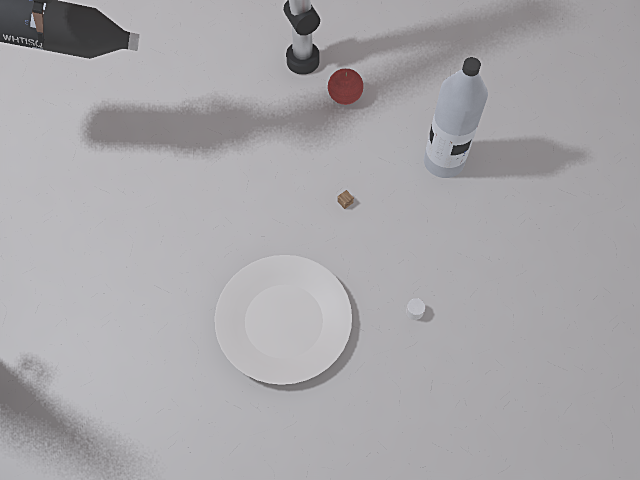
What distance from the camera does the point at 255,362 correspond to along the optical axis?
1322 millimetres

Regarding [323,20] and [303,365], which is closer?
[303,365]

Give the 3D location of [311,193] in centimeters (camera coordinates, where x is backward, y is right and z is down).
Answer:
(-149.8, -1.8, -9.7)

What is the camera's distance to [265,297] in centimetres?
138.8

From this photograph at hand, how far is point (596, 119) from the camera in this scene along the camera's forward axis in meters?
1.59

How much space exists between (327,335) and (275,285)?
145 millimetres

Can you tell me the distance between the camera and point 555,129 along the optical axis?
1.57 meters

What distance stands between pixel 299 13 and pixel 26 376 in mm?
892

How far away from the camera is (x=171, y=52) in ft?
5.47

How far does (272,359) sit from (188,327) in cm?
17.5

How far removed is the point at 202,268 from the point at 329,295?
10.21 inches

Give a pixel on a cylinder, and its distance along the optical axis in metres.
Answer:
[415, 309], 1.354 metres

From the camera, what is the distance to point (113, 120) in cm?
157.9

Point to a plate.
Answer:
(283,319)

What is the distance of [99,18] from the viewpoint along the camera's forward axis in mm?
1234

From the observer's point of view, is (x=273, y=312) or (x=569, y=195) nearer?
(x=273, y=312)

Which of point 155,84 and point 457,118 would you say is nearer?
point 457,118

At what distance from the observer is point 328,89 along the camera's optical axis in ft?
5.15

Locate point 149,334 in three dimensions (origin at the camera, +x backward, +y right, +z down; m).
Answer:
(-1.358, -0.324, 0.179)
